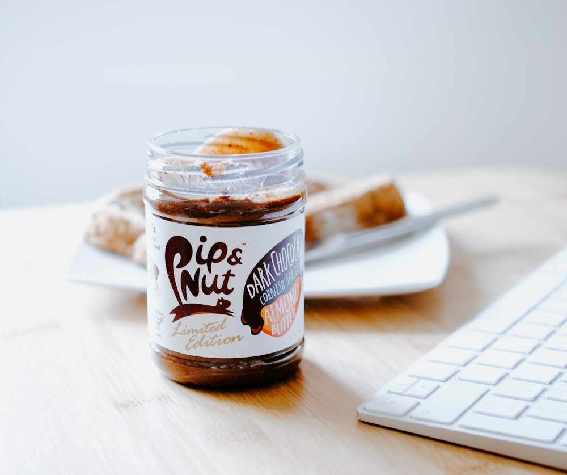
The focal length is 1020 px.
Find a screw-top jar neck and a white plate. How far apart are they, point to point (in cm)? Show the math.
Screw-top jar neck: at (220, 168), depth ≈ 41.2 cm
White plate: at (319, 277), depth ≈ 54.8 cm
Difference in the image plane ≈ 6.7 cm
Depth difference = 54.8 − 41.2 = 13.6 cm
Distance = √(difference in the image plane² + depth difference²) = √(6.7² + 13.6²) = 15.2 cm
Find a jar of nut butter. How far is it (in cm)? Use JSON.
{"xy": [225, 254], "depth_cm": 40.9}
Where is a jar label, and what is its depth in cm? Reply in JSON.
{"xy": [225, 288], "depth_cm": 41.2}
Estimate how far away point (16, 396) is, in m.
0.429
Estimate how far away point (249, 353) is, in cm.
42.1
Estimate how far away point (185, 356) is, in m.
0.424
